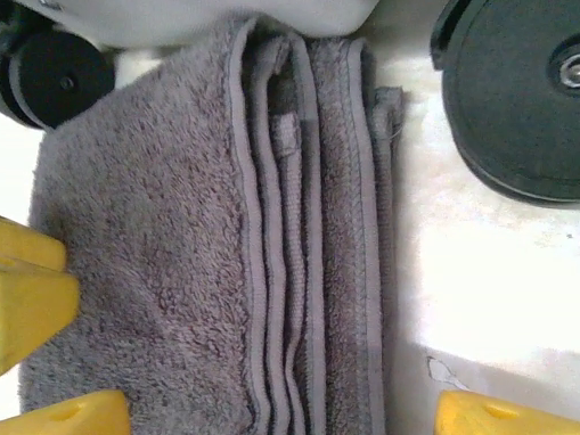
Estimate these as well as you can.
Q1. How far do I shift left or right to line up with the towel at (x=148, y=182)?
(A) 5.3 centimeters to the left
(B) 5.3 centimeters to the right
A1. (A) 5.3 centimeters to the left

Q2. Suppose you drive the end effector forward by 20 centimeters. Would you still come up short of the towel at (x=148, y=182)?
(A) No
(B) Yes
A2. (A) No

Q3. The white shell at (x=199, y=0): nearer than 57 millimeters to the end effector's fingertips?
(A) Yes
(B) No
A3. (B) No

